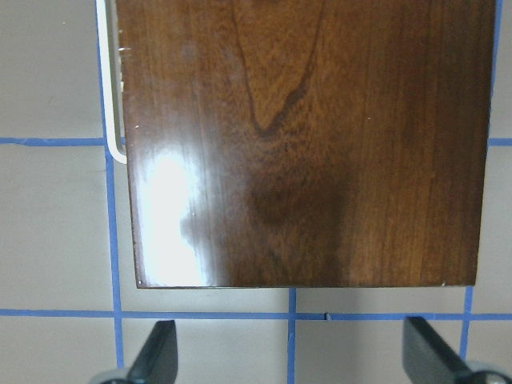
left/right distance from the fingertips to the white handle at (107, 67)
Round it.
Just about 14 cm left.
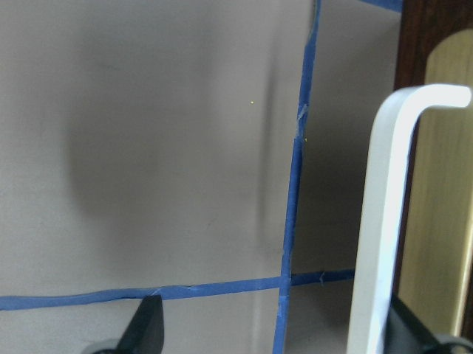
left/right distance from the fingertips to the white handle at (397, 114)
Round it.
Just about 5 cm right.
